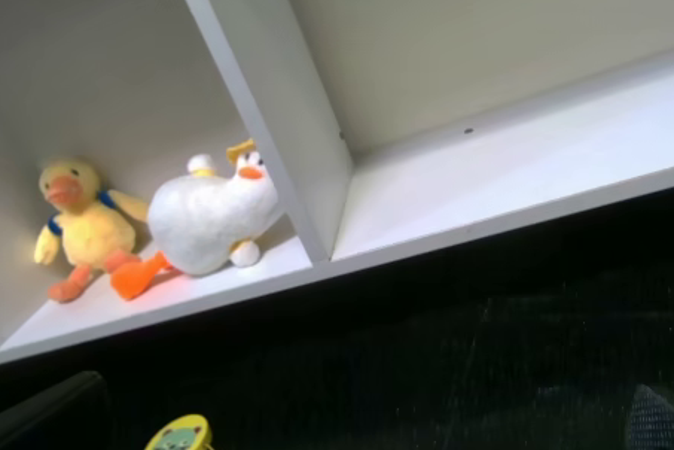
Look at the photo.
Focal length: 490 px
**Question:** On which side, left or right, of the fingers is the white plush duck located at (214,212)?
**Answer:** left

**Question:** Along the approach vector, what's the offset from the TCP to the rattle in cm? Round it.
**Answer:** roughly 16 centimeters

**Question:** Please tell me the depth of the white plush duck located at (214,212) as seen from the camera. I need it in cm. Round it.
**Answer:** roughly 35 centimeters

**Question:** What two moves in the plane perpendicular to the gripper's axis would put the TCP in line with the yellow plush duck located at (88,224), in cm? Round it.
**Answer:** 24 centimeters left / 13 centimeters down

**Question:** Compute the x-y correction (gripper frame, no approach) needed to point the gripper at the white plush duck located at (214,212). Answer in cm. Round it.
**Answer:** 10 centimeters left / 7 centimeters down

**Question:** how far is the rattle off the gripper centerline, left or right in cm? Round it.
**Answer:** 12 centimeters left

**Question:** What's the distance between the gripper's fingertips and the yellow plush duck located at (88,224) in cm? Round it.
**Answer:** roughly 43 centimeters

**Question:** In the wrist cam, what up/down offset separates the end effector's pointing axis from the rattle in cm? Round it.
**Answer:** 21 centimeters down

